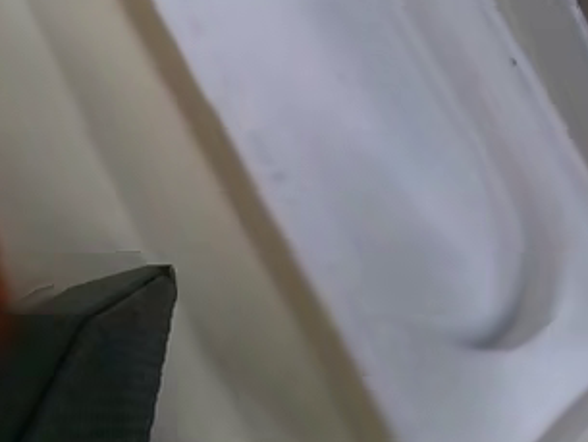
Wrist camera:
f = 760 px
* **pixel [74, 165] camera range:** 4.5 inches
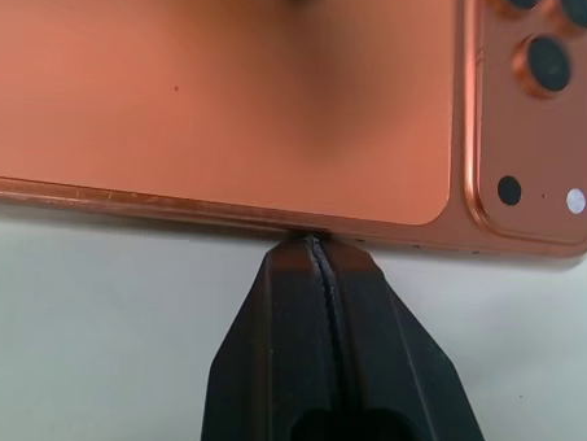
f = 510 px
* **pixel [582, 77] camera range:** 5.3 inches
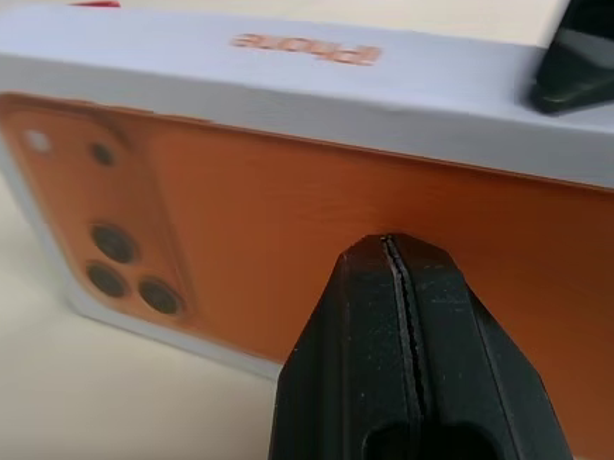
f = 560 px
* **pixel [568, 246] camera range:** 3.5 inches
